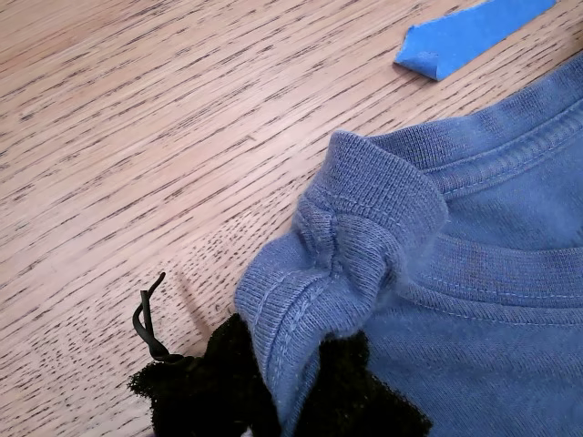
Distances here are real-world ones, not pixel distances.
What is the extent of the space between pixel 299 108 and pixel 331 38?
0.89 inches

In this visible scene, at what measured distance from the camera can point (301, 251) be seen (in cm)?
7.3

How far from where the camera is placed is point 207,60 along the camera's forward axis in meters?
0.085

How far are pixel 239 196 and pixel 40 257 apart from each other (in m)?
0.050

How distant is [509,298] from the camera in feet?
0.262

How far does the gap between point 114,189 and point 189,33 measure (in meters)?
0.046

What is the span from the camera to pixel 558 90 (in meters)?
0.089

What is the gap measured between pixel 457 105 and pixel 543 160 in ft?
0.089

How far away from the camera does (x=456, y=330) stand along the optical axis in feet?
0.254

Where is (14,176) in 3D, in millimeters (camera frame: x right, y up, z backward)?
(-68, 9, -78)

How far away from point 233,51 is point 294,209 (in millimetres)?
46

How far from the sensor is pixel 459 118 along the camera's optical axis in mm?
86

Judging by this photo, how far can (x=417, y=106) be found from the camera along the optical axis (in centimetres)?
8.8

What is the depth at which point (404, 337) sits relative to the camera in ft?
0.250

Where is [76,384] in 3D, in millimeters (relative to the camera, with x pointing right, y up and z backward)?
(-50, -39, -73)

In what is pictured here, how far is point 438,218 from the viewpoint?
0.078 meters

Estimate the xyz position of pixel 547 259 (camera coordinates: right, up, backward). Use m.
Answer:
(0.066, -0.012, -0.082)

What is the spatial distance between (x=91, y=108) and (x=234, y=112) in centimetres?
3.6
